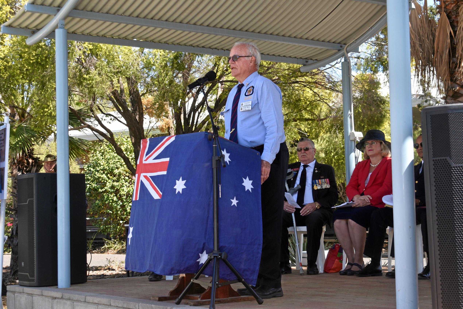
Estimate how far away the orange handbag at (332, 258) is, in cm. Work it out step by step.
Edges: (335, 244), (334, 272)
Real size across the view ≈ 36.5 cm
Apparent size = √((335 − 334)² + (272 − 244)²) = 28 px
Focal length ≈ 500 px
Depth = focal length × real size ÷ apparent size = 500 × 36.5 ÷ 28 = 651.8 cm
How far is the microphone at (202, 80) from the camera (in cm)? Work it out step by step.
Edges: (186, 86), (216, 74)
Real size across the view ≈ 24.2 cm
Apparent size = √((216 − 186)² + (86 − 74)²) = 32 px
Depth = focal length × real size ÷ apparent size = 500 × 24.2 ÷ 32 = 378.1 cm
